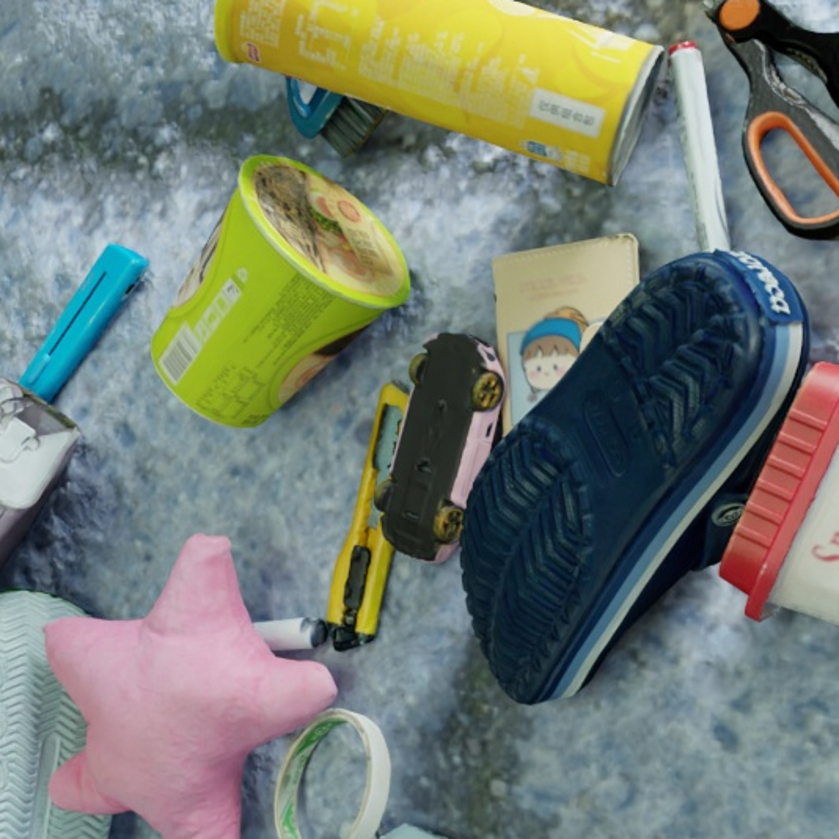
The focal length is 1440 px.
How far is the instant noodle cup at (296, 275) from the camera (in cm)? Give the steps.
Opposite edges: (344, 187), (221, 425)
Actual size parallel to the image plane ≈ 14.8 cm
Size in pixels = √((344 − 221)² + (425 − 187)²) = 268 px
Distance from the camera = focal length × actual size ÷ size in pixels = 1440 × 14.8 ÷ 268 = 79.5 cm
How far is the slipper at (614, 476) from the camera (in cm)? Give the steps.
Opposite edges: (798, 292), (484, 655)
Actual size parallel to the image plane ≈ 22.1 cm
Size in pixels = √((798 − 484)² + (655 − 292)²) = 480 px
Distance from the camera = focal length × actual size ÷ size in pixels = 1440 × 22.1 ÷ 480 = 66.3 cm
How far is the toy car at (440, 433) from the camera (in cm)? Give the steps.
Opposite edges: (471, 335), (415, 559)
Actual size parallel to the image plane ≈ 12.1 cm
Size in pixels = √((471 − 415)² + (559 − 335)²) = 231 px
Distance from the camera = focal length × actual size ÷ size in pixels = 1440 × 12.1 ÷ 231 = 75.4 cm
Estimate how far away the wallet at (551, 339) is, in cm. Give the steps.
Opposite edges: (508, 254), (508, 433)
Actual size parallel to the image plane ≈ 9.0 cm
Size in pixels = 433 − 254 = 179 px
Distance from the camera = focal length × actual size ÷ size in pixels = 1440 × 9.0 ÷ 179 = 72.4 cm
